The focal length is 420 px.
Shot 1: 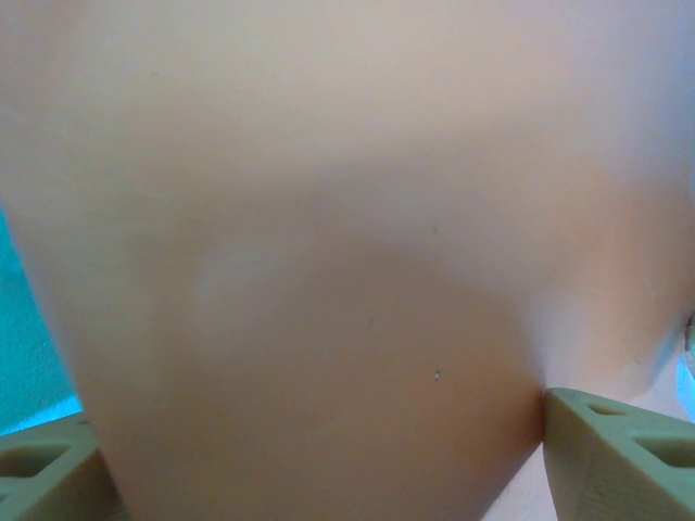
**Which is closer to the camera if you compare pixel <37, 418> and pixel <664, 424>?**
Pixel <664, 424>

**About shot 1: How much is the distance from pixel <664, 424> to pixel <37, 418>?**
~13 cm

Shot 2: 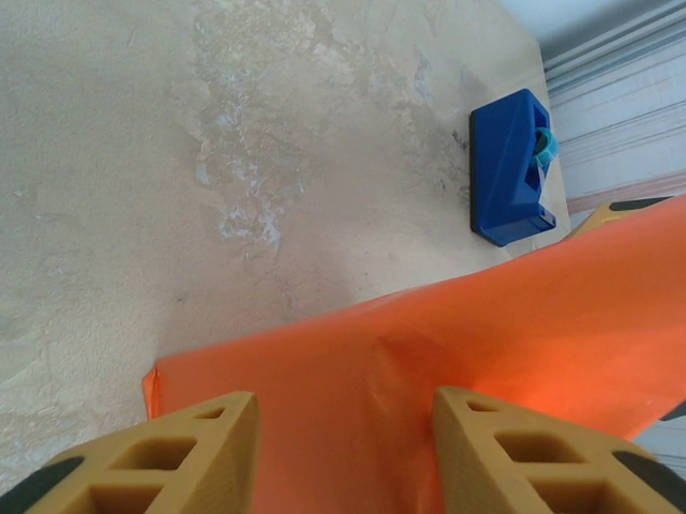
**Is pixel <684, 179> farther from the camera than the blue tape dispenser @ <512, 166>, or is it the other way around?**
Pixel <684, 179>

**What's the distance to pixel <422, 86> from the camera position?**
~42 cm

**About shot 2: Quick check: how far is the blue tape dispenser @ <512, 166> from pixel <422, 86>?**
~12 cm

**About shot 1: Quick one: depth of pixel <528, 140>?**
~9 cm

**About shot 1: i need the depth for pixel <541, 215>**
~9 cm

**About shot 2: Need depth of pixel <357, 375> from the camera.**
~10 cm

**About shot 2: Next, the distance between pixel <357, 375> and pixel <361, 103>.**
~29 cm

